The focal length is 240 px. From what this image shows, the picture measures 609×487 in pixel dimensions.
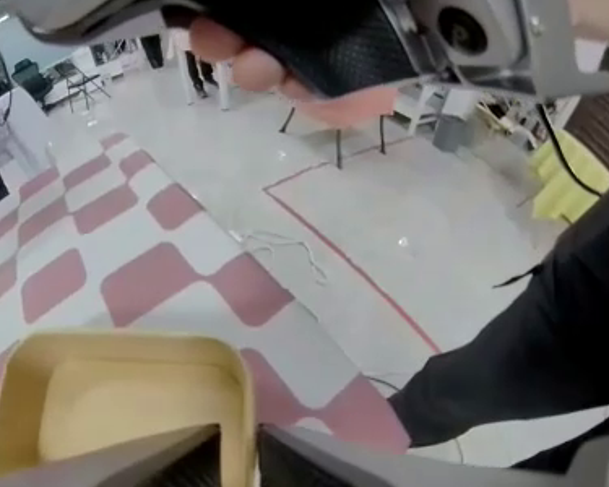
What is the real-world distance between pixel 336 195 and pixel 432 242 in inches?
22.07

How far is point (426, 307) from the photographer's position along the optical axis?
100.9 cm

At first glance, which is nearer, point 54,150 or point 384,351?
point 384,351

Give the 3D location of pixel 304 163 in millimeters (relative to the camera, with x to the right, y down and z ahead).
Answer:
(9, -515, 1618)

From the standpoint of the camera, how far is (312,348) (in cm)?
16.3

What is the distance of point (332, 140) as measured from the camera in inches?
74.80

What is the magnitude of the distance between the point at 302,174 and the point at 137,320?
4.775ft

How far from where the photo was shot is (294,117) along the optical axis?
213.6cm

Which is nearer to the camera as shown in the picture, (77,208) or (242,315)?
(242,315)

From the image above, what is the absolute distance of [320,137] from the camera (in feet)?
6.285

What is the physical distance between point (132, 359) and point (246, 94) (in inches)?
116.83

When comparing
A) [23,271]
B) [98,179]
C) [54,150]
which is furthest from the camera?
[54,150]

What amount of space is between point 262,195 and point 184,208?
112.2 centimetres

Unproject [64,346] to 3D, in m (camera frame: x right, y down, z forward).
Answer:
(-0.151, 0.058, 0.098)

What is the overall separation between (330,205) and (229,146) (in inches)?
34.52

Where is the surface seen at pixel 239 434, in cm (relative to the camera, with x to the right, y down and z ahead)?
(-3.3, 10.8, 10.7)

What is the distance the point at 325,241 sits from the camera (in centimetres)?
116.6

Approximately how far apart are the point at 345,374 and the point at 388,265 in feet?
3.399

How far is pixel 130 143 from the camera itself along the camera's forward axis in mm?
342

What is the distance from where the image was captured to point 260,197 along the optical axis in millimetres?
1328

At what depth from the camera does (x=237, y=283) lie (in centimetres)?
19.1

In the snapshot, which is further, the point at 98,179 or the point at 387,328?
the point at 387,328

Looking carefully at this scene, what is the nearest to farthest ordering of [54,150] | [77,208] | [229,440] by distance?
[229,440]
[77,208]
[54,150]
